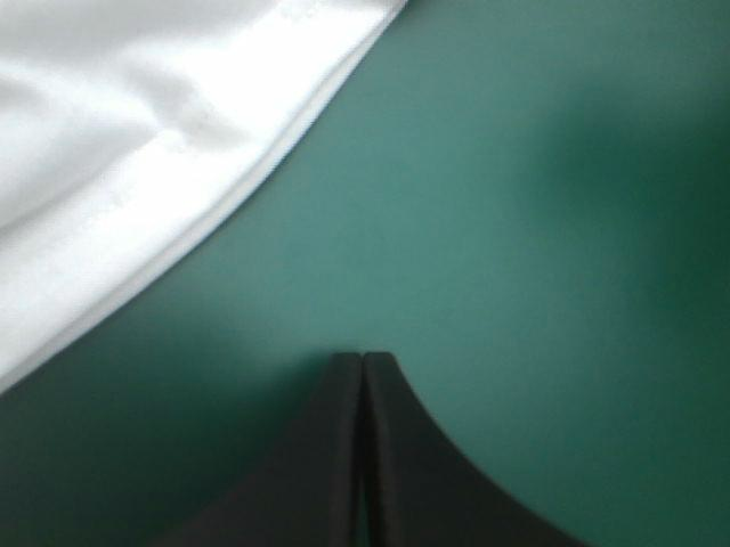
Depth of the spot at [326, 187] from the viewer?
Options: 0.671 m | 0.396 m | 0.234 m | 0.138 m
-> 0.138 m
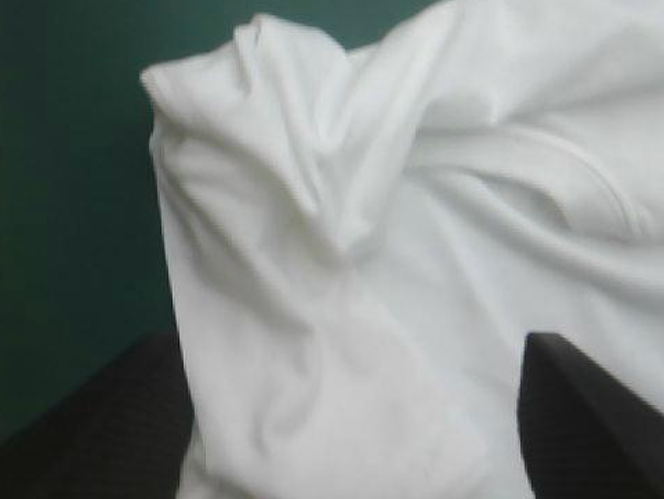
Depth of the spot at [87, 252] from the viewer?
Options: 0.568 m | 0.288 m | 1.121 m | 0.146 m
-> 0.288 m
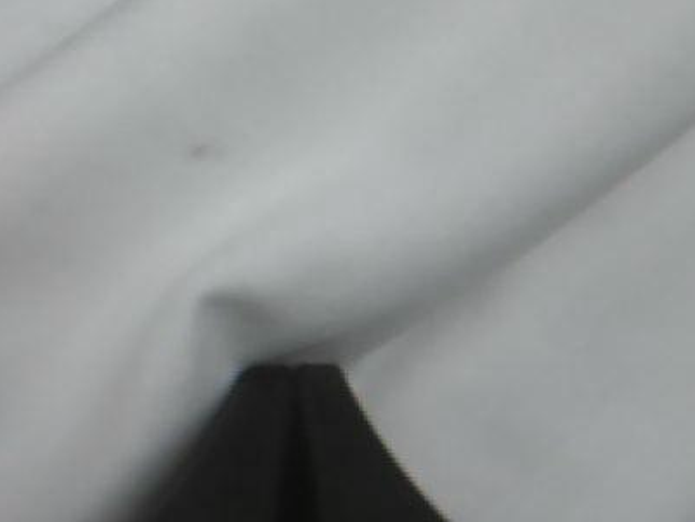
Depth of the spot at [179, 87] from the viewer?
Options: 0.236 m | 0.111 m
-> 0.111 m
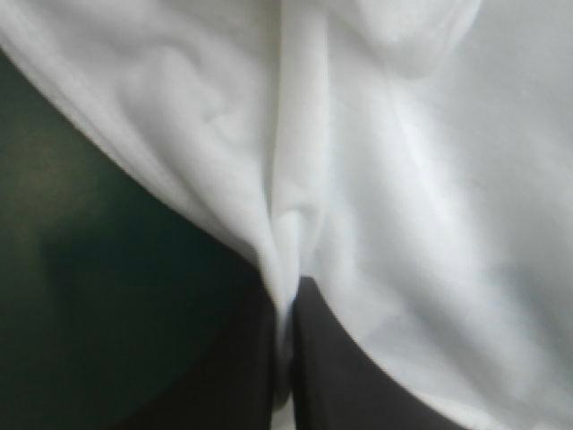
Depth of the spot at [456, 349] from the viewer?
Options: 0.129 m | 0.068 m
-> 0.129 m
